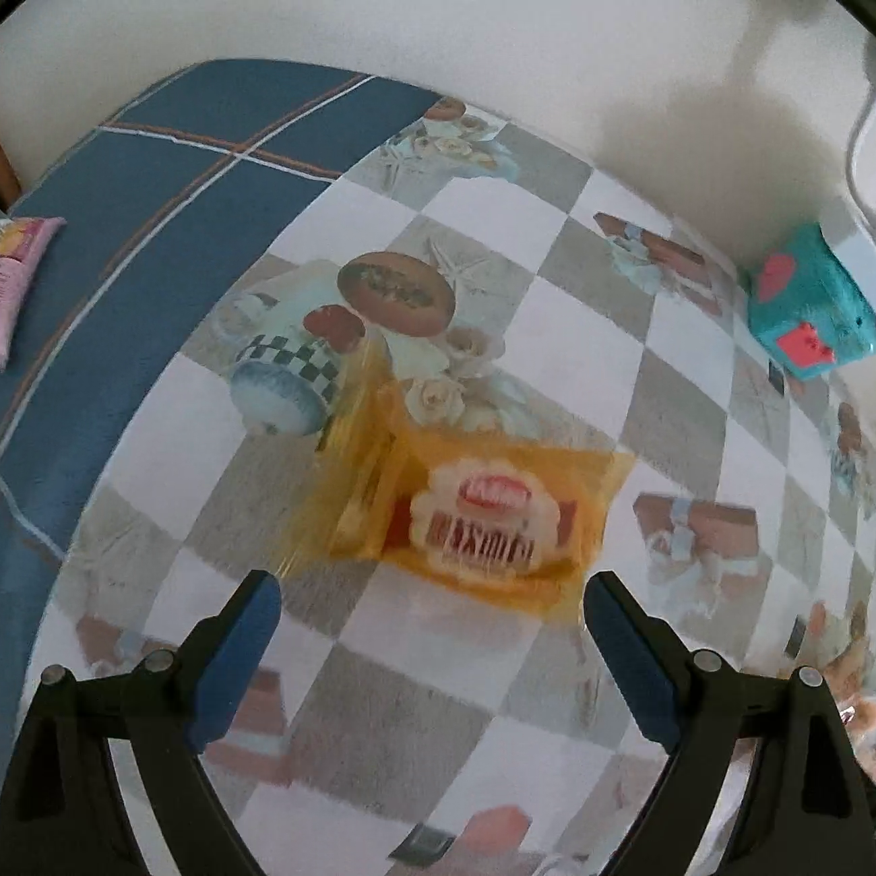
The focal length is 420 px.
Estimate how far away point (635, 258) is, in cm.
20.3
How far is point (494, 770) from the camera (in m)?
0.130
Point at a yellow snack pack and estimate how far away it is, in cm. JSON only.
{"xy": [500, 518], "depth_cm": 10.8}
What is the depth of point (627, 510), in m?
0.163
